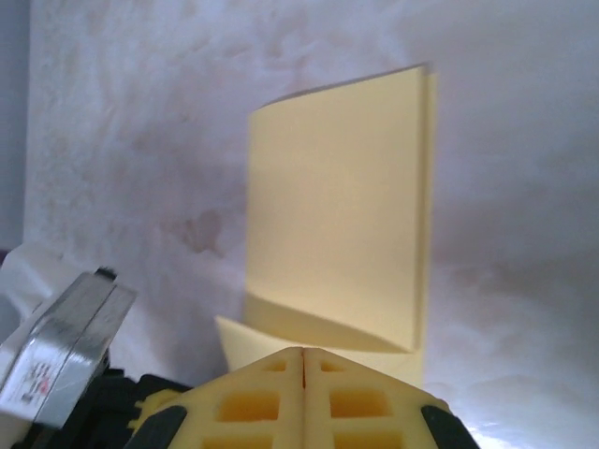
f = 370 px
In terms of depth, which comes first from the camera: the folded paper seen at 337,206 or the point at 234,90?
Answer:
It looks like the folded paper seen at 337,206 is nearer.
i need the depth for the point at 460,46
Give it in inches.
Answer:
Somewhere near 4.7 in.
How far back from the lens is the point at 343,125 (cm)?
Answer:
About 15.2 cm from the camera.
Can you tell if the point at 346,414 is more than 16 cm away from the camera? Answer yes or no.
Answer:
no
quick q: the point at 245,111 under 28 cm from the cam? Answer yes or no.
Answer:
yes
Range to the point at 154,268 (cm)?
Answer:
26.7 cm from the camera.
